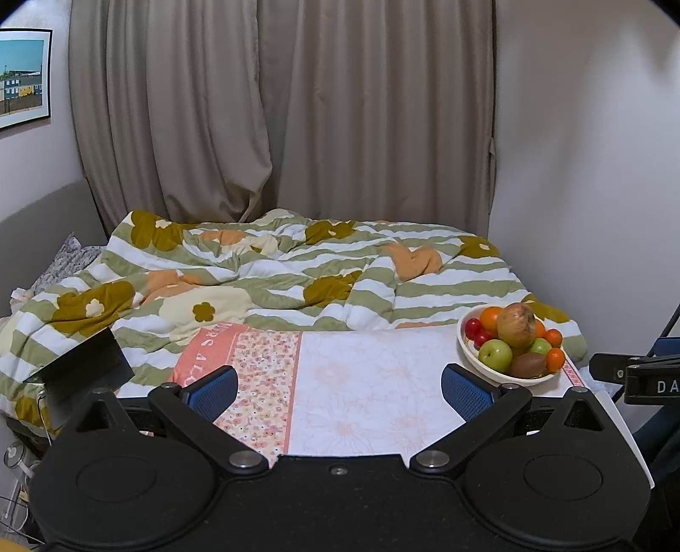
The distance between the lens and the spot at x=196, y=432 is 71 mm.
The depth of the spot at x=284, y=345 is 514 mm.
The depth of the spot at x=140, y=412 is 85 mm.
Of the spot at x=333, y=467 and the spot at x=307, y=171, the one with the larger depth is the spot at x=307, y=171.
